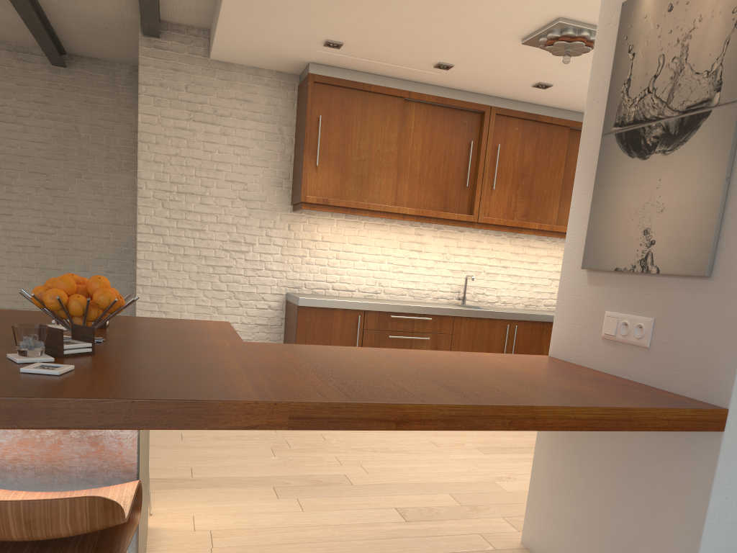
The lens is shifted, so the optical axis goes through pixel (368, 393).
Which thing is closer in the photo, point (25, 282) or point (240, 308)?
point (240, 308)

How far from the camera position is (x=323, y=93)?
5214 mm

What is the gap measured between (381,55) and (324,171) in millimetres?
1004

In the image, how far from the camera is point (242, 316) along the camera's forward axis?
5.84 m

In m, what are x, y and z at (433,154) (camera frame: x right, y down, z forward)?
(0.59, -2.15, 5.64)

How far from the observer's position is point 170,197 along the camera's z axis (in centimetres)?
543

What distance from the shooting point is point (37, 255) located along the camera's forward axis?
6602mm

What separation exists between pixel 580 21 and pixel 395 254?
8.80ft

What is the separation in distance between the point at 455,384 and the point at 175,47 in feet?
15.5

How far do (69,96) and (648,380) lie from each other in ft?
21.3

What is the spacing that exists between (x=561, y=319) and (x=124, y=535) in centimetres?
204

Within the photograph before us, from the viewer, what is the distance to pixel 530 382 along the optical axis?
209 cm

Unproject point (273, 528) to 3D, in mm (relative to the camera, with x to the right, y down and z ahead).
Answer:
(-450, 635, 2960)

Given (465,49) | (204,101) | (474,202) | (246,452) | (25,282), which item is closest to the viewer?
(246,452)

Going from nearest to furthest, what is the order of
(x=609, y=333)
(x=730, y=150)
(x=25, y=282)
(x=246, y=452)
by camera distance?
(x=730, y=150), (x=609, y=333), (x=246, y=452), (x=25, y=282)

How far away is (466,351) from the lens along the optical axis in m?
5.93

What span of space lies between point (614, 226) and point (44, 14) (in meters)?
5.20

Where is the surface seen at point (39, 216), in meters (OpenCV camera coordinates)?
(-3.43, -1.84, 6.53)

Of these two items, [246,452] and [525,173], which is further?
[525,173]

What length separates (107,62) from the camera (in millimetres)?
6404

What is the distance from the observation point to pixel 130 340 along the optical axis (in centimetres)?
223

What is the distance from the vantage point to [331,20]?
165 inches

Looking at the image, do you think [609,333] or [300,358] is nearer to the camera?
[300,358]
